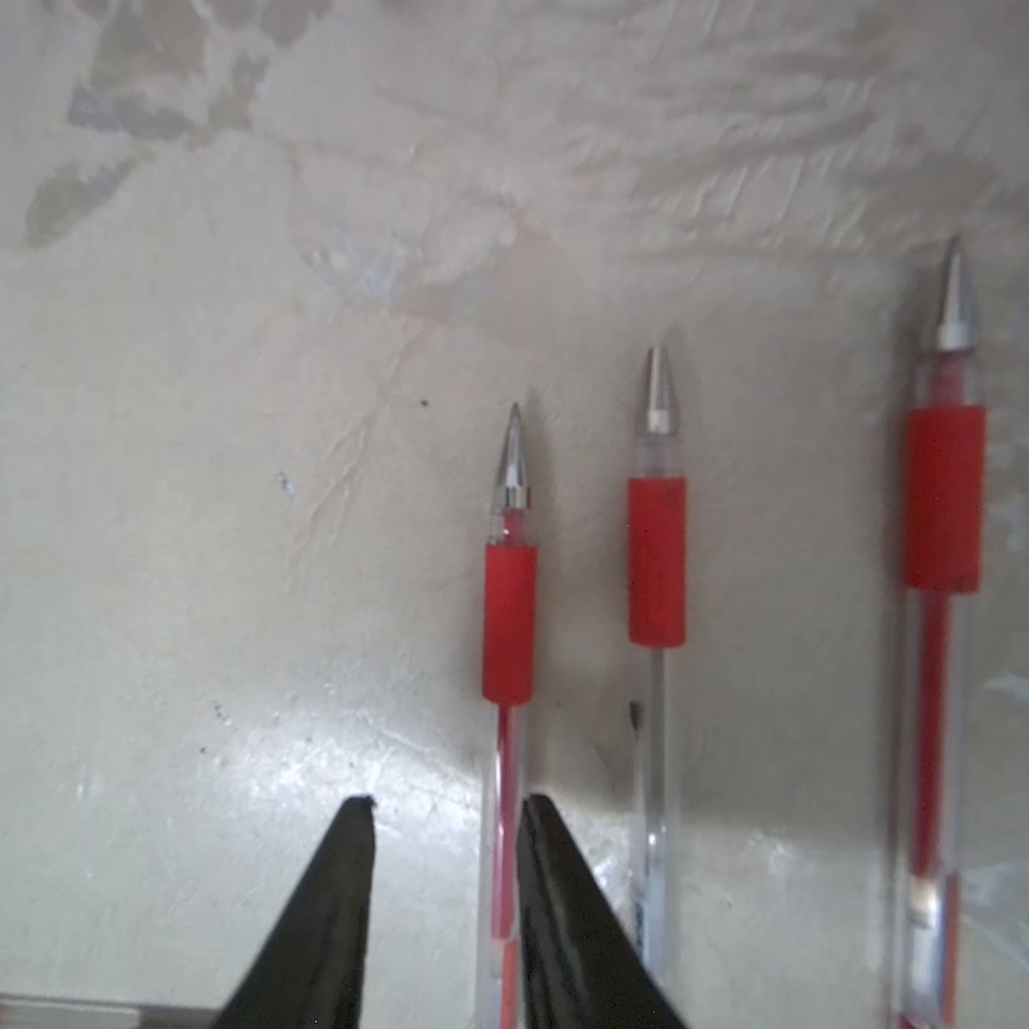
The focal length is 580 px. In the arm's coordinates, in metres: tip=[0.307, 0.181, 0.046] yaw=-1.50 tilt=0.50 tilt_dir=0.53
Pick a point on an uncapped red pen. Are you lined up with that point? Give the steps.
Uncapped red pen: at (510, 622)
Where the gripper would land: (475, 752)
Gap right in the picture ≈ 0.008 m
Gap up in the picture ≈ 0.030 m
Picture right, in the arm's axes = (cos(yaw), sin(yaw)) = (cos(-1.50), sin(-1.50)) = (0.071, -0.997)
Picture up, in the arm's axes = (-sin(yaw), cos(yaw)) = (0.997, 0.071)
Move = gap right * picture right + gap up * picture up = 0.008 * (0.071, -0.997) + 0.030 * (0.997, 0.071) = (0.030, -0.006) m
Target = tip + move = (0.307, 0.181) + (0.030, -0.006) = (0.337, 0.175) m
Length of the move = sqrt(0.030^2 + (-0.006)^2) = 0.031 m
Lined up (within 0.02 m)? 0.031 >= 0.02, so no
